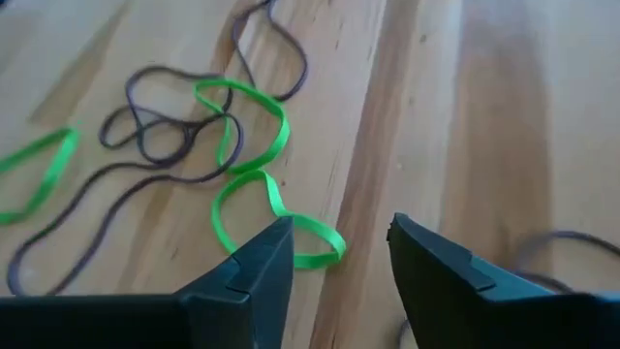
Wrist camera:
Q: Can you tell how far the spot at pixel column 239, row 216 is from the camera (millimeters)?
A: 152
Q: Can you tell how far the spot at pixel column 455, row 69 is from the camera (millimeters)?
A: 166
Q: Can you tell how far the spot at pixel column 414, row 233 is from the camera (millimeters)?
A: 89
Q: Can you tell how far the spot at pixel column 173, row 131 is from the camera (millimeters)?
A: 179
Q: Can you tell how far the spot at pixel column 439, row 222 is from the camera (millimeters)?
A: 137
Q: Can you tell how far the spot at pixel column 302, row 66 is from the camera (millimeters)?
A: 183
